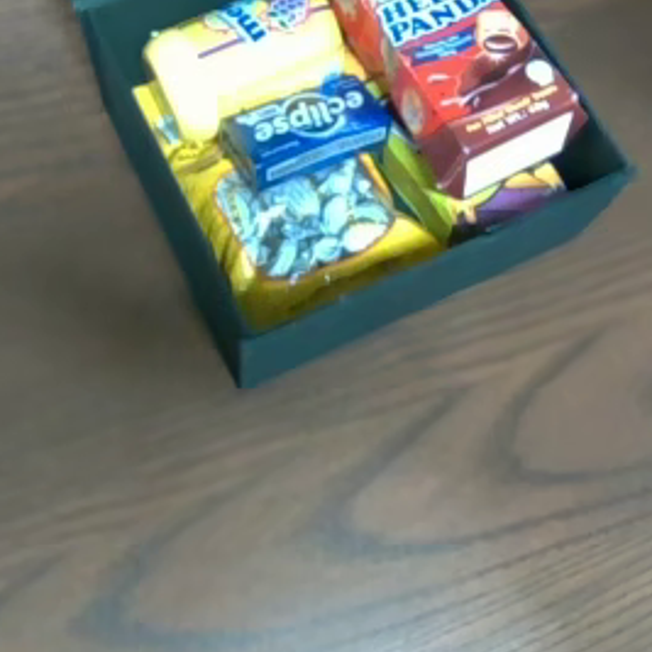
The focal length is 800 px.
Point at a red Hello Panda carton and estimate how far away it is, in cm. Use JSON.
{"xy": [482, 94], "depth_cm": 35.0}
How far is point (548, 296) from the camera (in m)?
0.427
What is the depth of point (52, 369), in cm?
39.8
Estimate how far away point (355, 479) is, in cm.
39.4
